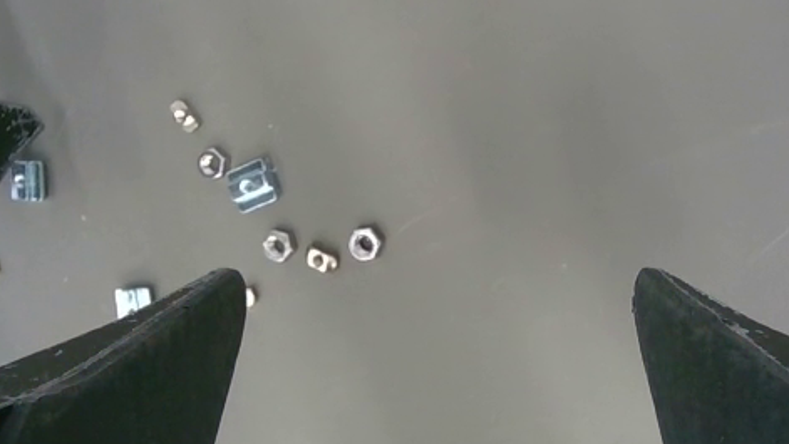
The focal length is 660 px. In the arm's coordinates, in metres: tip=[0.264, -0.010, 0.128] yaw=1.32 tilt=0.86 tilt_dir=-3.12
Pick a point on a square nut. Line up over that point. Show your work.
Square nut: pixel (253, 185)
Spot straight below the gripper: (527, 230)
Gap right in the picture ≈ -0.121 m
Gap up in the picture ≈ 0.017 m
Picture right, in the arm's axes = (cos(yaw), sin(yaw)) = (cos(1.32), sin(1.32)) = (0.248, 0.969)
Picture up, in the arm's axes = (-sin(yaw), cos(yaw)) = (-0.969, 0.248)
Move = gap right · picture right + gap up · picture up = -0.121 · (0.248, 0.969) + 0.017 · (-0.969, 0.248) = (-0.046, -0.113) m
Target = tip + move = (0.264, -0.010) + (-0.046, -0.113) = (0.218, -0.123) m
Length of the move = √((-0.046)² + (-0.113)²) = 0.122 m
Already lined up (within 0.02 m)? 0.122 ≥ 0.02, so no
